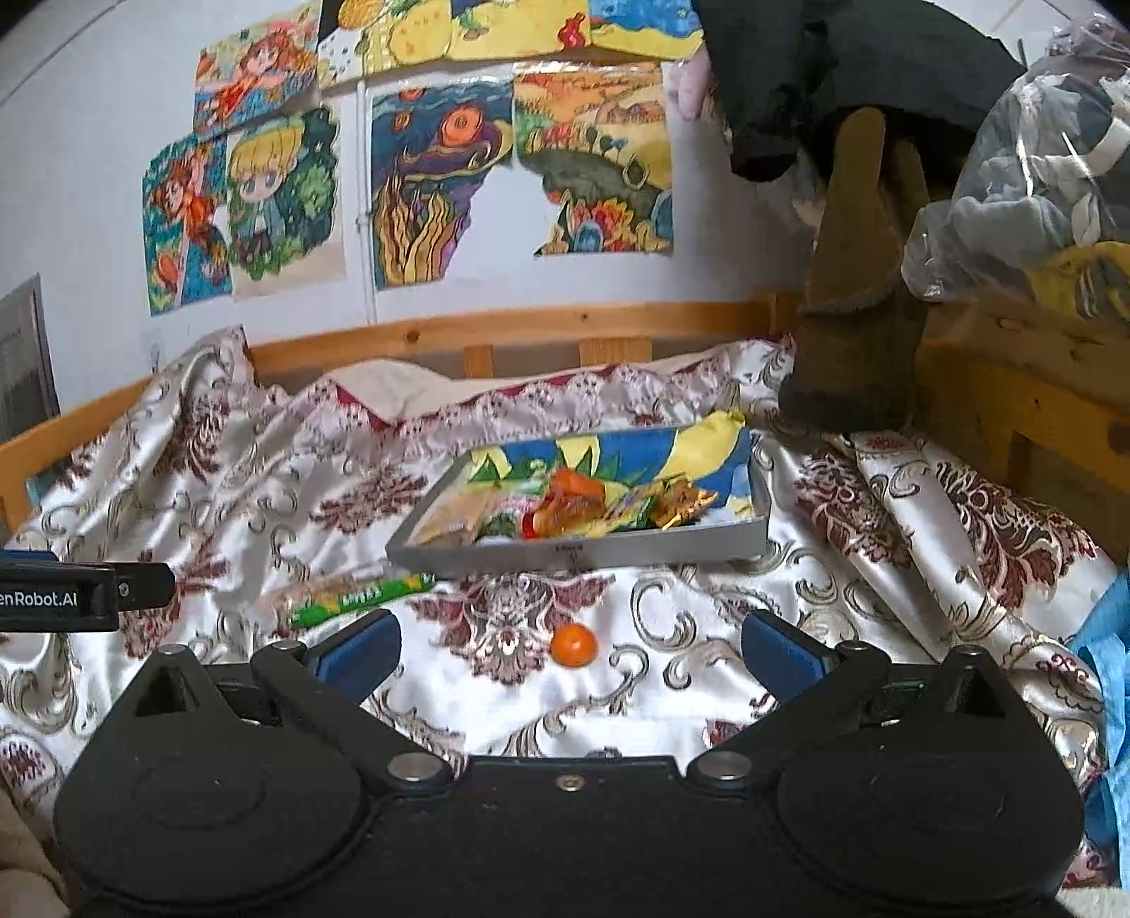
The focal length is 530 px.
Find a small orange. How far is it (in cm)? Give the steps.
Location: (574, 642)
Edge pixels: (549, 645), (597, 645)
Apparent span = 597 - 549 = 48 px
Physical span ≈ 3.5 cm
Distance = focal length · physical span / apparent span = 530 · 3.5 / 48 = 38.6 cm
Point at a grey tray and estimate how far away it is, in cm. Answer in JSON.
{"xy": [743, 540], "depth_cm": 42.0}
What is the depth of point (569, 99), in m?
0.733
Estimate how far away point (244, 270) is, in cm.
82.5
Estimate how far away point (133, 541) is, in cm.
43.9
